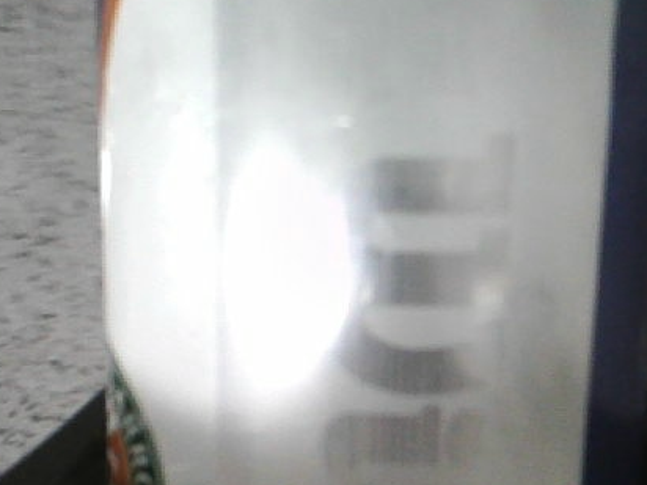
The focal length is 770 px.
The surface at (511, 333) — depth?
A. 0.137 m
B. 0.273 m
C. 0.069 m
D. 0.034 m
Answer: C.
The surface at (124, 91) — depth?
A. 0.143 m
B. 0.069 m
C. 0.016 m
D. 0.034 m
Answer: B.
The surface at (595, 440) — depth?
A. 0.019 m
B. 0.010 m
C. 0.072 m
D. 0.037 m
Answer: C.
